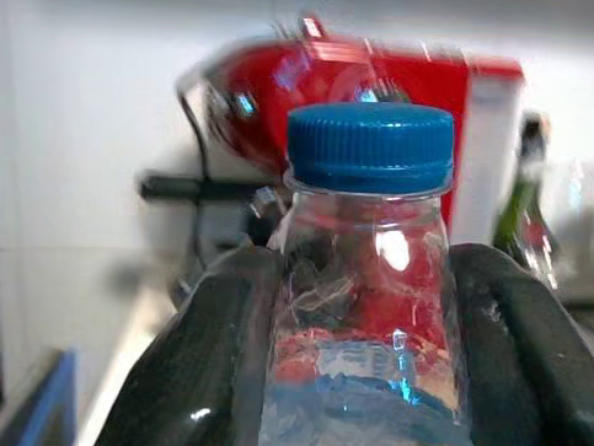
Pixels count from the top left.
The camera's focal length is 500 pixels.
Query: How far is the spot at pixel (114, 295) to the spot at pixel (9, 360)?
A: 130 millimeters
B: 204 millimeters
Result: A
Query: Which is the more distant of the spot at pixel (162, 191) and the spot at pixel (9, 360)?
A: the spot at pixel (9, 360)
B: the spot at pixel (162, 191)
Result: A
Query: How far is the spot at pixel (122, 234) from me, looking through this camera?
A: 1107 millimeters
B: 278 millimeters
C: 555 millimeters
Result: C
